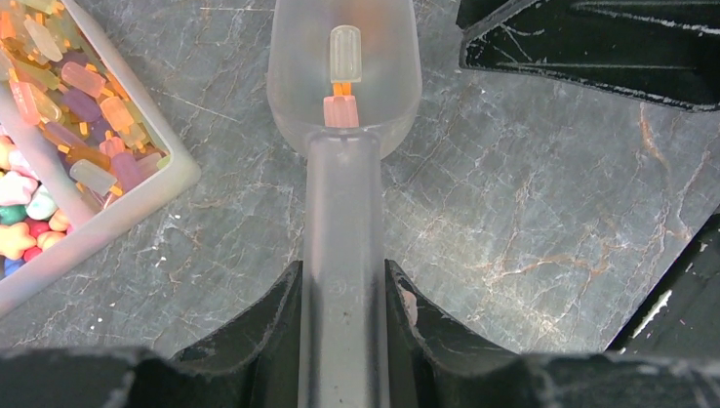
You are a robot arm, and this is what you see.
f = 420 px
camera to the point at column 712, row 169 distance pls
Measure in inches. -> It's roughly 12.9 in from the lens.
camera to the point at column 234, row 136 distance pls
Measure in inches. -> It's roughly 12.1 in from the lens.
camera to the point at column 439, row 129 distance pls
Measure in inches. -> It's roughly 12.5 in from the lens.
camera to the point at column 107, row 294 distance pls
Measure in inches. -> It's roughly 11.4 in from the lens.
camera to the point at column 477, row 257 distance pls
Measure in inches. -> It's roughly 12.2 in from the lens.
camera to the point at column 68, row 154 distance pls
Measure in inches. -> It's roughly 10.8 in from the lens.
